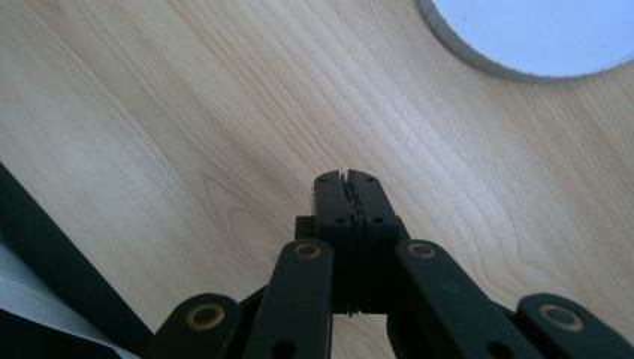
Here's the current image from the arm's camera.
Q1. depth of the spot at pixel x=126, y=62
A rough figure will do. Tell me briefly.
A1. About 21cm from the camera.

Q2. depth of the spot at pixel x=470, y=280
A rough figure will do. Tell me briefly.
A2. About 6cm from the camera.

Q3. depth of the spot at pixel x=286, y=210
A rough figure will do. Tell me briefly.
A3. About 21cm from the camera.

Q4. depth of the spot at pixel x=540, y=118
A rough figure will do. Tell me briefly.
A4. About 20cm from the camera.

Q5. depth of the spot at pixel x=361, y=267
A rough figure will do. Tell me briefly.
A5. About 8cm from the camera.

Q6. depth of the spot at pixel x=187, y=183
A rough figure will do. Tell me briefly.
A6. About 21cm from the camera.

